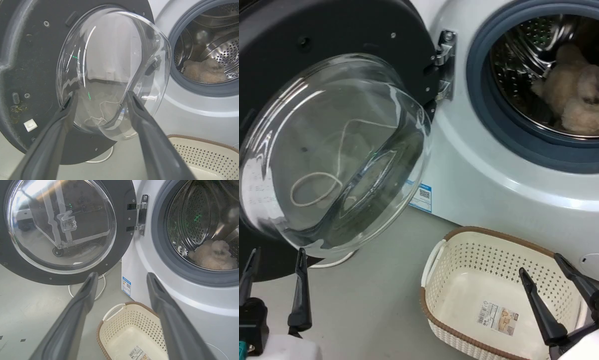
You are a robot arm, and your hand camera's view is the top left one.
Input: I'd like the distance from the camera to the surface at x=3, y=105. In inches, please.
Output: 6 inches
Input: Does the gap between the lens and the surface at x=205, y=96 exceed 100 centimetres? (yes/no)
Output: no
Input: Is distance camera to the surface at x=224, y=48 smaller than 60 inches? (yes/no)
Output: yes
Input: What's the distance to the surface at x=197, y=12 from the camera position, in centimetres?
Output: 39 centimetres
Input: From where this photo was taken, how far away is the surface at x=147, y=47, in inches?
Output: 10 inches
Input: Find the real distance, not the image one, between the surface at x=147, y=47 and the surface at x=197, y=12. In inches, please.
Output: 11 inches
